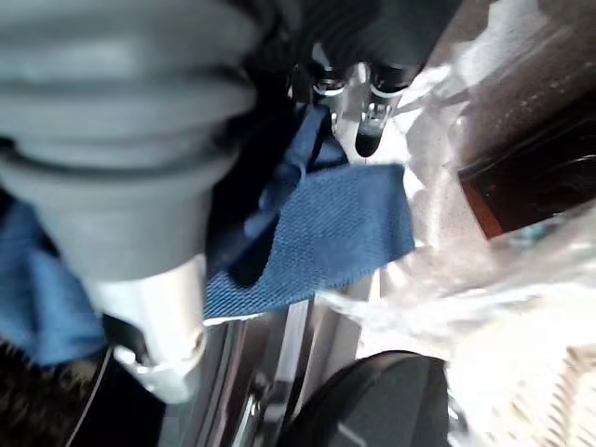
**Question:** Looking at this photo, what's the depth of the spot at (182, 307)? Answer in a sentence.
**Answer:** The range from the camera to the spot at (182, 307) is 68 mm.

**Question:** How far away from the viewer does the spot at (566, 44) sit? Answer in a sentence.
**Answer:** From the viewpoint of this photo, the spot at (566, 44) is 263 mm away.

**Question:** Is it more than 50 mm from the camera to the spot at (331, 25)?
**Answer:** Yes

**Question:** i need the depth for the spot at (206, 151)
Answer in a sentence.
**Answer:** In camera coordinates, the spot at (206, 151) has a depth of 53 mm.

**Question:** Now find how far the spot at (566, 44) is from the spot at (331, 25). Answer in a sentence.
**Answer:** The spot at (566, 44) lies at a distance from the spot at (331, 25) of about 345 mm.

**Question:** Distance of the spot at (33, 177) from the lens? Tell me briefly.
**Answer:** The camera depth at the spot at (33, 177) is 46 mm.

**Question:** Please verify whether the lens is less than 100 mm from the spot at (155, 147).
**Answer:** Yes

**Question:** Find the depth of the spot at (119, 315). Answer in a sentence.
**Answer:** Relative to the camera, the spot at (119, 315) sits at a depth of 65 mm.

